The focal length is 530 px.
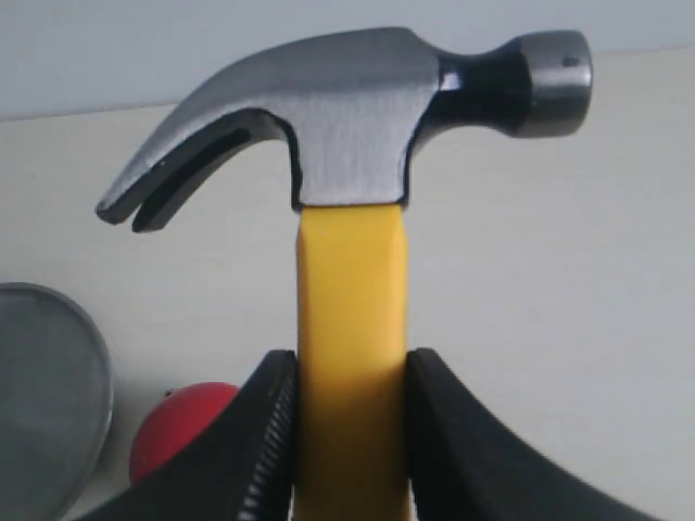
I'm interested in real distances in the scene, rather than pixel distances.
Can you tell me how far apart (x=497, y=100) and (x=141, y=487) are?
0.282 ft

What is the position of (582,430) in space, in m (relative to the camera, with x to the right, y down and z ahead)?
(0.149, 0.120, 0.341)

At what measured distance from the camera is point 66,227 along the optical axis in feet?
1.518

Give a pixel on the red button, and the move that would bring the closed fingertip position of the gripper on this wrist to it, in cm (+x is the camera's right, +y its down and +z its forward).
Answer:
[175,429], offset (-10.2, 7.8, 19.7)

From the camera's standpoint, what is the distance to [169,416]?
0.323 meters

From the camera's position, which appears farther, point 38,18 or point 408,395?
point 38,18

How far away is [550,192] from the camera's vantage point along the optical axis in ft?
1.304

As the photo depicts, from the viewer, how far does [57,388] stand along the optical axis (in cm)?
40.7

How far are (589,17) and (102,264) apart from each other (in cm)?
42.0

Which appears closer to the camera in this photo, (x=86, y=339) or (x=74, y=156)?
(x=86, y=339)

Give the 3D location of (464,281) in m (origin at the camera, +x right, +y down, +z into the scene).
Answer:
(0.085, 0.030, 0.386)

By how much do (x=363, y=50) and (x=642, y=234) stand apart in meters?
0.341

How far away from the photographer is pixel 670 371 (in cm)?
34.3

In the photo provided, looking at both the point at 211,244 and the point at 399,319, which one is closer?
the point at 399,319

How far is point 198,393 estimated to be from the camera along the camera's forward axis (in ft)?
1.093

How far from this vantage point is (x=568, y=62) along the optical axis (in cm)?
9.8

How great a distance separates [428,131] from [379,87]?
0.013 meters

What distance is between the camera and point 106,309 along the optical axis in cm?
42.8
